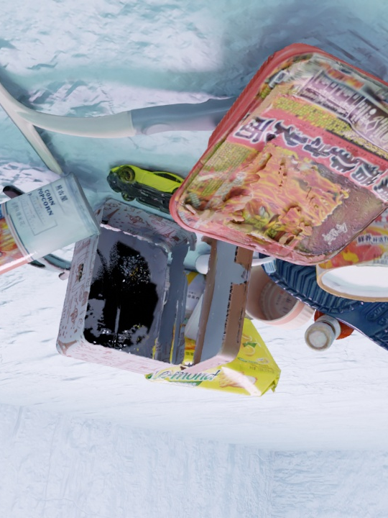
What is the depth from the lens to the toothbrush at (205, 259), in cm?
78.2
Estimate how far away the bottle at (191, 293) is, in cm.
94.6
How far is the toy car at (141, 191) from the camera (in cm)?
68.1
